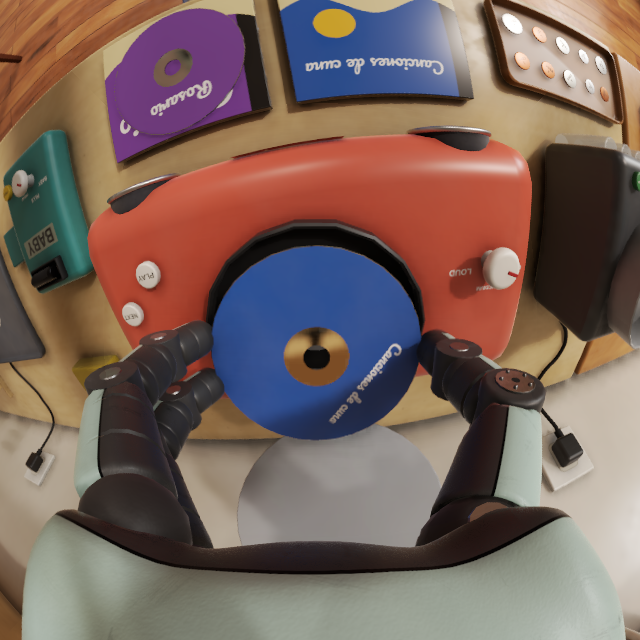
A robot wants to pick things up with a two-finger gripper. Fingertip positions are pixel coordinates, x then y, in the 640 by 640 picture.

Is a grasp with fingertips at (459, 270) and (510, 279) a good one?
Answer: Yes

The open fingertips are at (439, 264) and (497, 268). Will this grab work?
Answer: No

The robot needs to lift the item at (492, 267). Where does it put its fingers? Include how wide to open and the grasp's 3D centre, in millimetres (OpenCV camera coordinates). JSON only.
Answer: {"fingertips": [[472, 292], [508, 229]], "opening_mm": 48, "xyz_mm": [107, -37, 148]}

